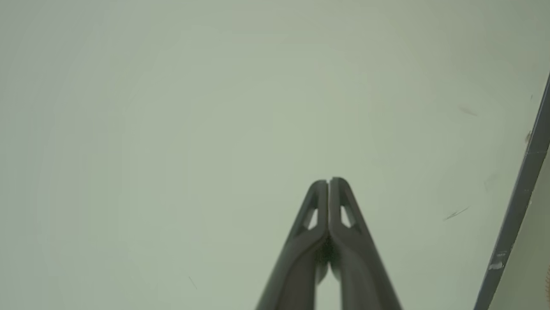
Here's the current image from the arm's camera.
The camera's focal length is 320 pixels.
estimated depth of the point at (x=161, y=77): 51.1 centimetres
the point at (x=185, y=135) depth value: 55.8 centimetres
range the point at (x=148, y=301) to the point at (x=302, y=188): 45.6 centimetres
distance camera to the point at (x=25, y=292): 70.9 centimetres
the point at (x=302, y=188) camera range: 62.5 centimetres
